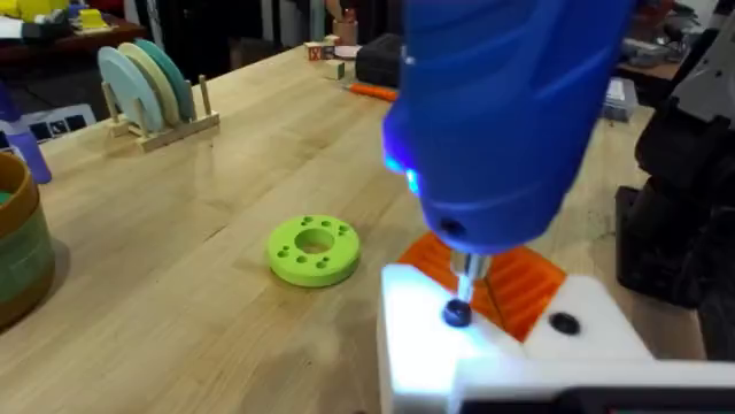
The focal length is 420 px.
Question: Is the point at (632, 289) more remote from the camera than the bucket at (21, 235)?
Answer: yes

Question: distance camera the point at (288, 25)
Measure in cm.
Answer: 322.3 cm

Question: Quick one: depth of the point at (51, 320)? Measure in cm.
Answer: 33.4 cm

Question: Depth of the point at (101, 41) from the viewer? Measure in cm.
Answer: 136.2 cm

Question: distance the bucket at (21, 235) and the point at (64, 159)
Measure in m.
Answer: 0.267 m

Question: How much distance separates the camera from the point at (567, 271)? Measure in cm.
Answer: 42.4 cm

